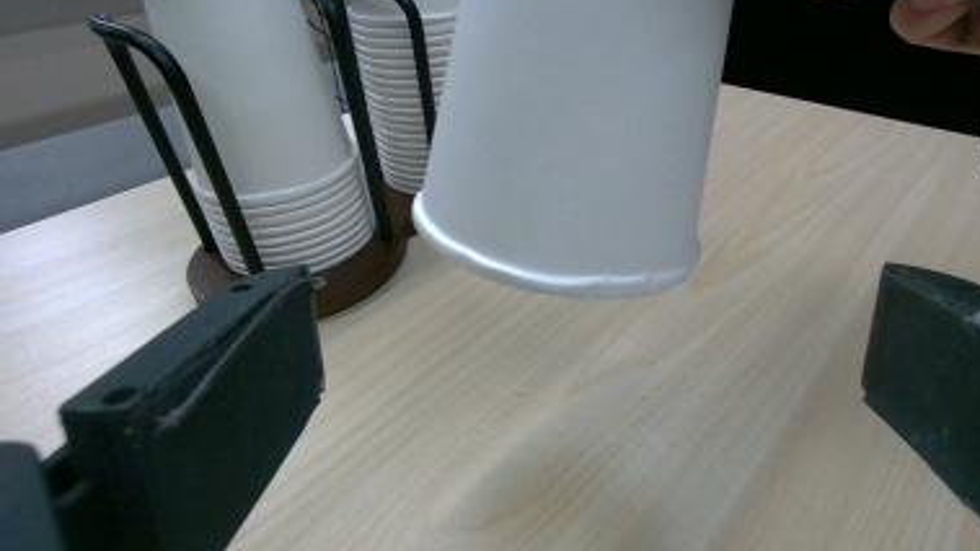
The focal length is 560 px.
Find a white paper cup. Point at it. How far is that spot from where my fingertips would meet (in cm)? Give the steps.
Where the fingertips would meet: at (595, 278), depth ≈ 11.4 cm
White paper cup: at (557, 205), depth ≈ 11.6 cm
Forward = object depth − fingertip depth = 11.6 − 11.4 = 0.2 cm
Right of the fingertips ≈ -0.8 cm
Down from the fingertips ≈ -1.5 cm
Total distance = √(forward² + right² + down²) = √(0.2² + (-0.8)² + (-1.5)²) = 1.7 cm
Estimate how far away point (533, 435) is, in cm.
20.2
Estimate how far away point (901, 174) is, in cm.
35.8
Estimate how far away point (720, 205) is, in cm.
33.2
